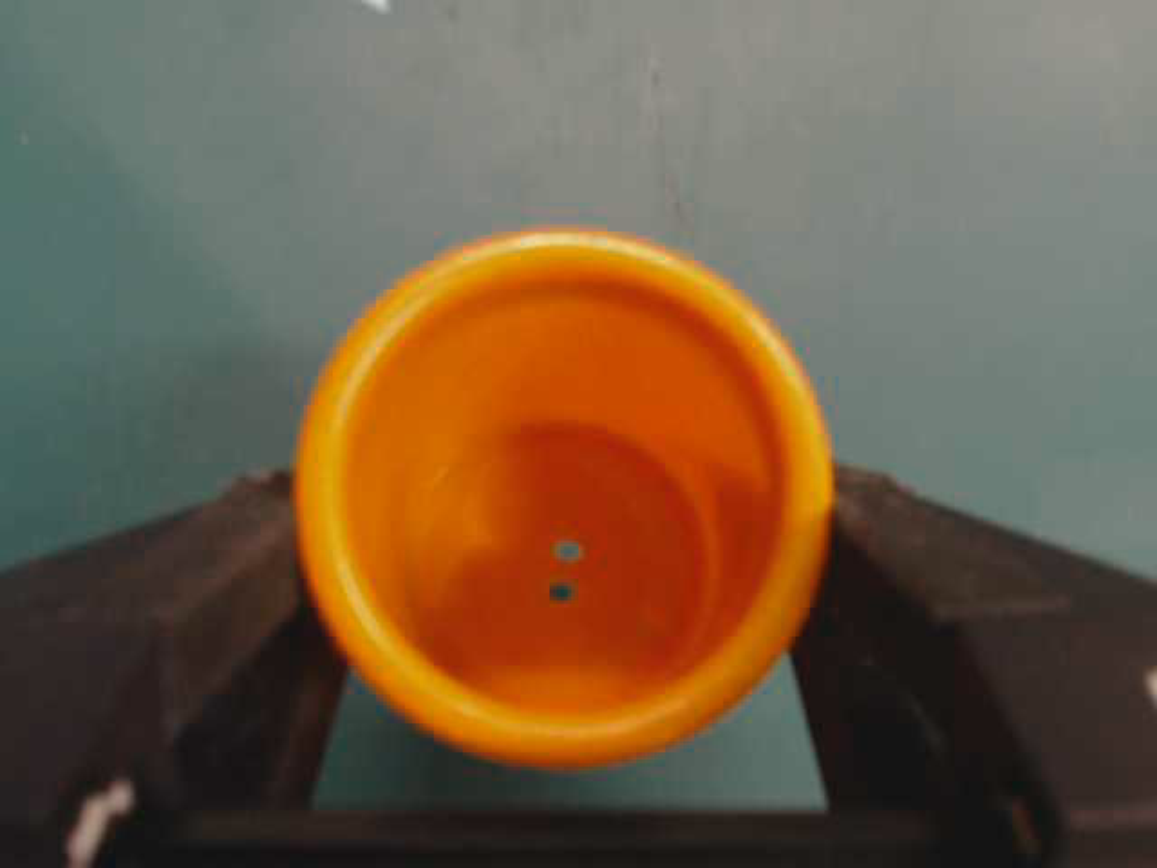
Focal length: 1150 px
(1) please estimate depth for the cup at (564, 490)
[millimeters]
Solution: It's 163 millimeters away.
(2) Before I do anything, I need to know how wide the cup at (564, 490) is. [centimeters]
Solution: 5.5 centimeters
